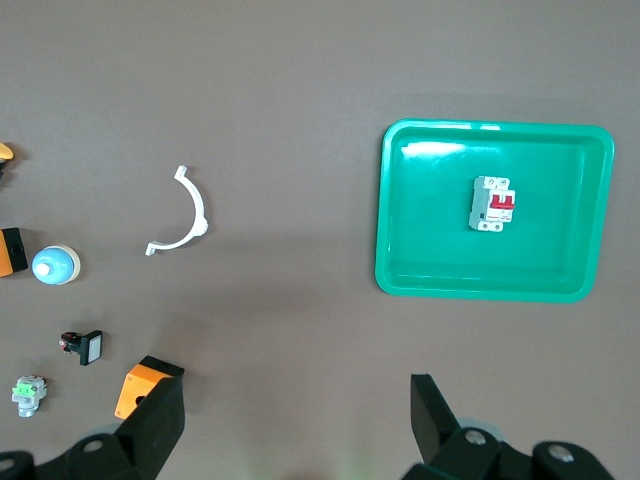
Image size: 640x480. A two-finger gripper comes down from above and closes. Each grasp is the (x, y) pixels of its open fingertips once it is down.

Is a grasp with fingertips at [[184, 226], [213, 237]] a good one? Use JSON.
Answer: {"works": true}

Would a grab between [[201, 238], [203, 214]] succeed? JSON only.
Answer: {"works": false, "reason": "finger_hits_object"}

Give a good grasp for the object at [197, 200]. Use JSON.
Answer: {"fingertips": [[190, 221], [213, 232]]}

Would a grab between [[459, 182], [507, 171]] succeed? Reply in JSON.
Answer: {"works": false, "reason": "slips"}

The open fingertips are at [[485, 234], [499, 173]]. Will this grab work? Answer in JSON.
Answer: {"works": true}

